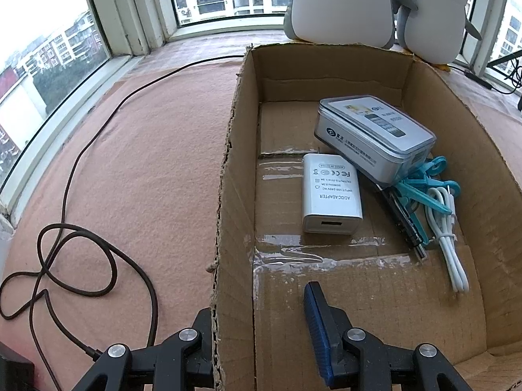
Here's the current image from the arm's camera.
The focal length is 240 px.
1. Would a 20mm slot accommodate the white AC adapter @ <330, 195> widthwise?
No
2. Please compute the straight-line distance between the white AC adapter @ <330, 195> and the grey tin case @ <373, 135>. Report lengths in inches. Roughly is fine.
2in
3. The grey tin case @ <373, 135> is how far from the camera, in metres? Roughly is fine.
0.13m
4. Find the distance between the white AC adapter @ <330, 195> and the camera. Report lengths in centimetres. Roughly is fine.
14cm
